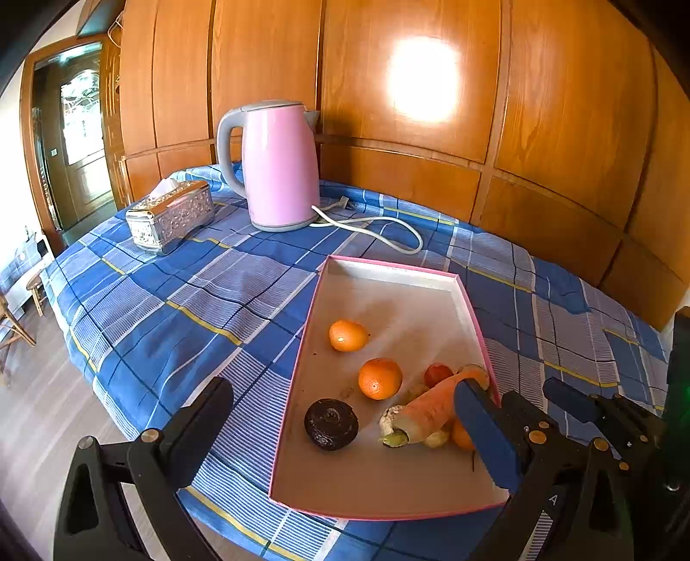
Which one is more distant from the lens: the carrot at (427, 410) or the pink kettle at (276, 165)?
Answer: The pink kettle.
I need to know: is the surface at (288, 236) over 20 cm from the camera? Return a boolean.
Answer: True
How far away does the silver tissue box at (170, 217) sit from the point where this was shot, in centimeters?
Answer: Around 40.1 cm.
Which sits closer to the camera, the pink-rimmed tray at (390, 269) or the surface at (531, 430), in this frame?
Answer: The surface at (531, 430).
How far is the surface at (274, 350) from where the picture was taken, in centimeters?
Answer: Around 27.0 cm.
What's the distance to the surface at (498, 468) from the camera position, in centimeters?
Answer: Around 6.3 cm.
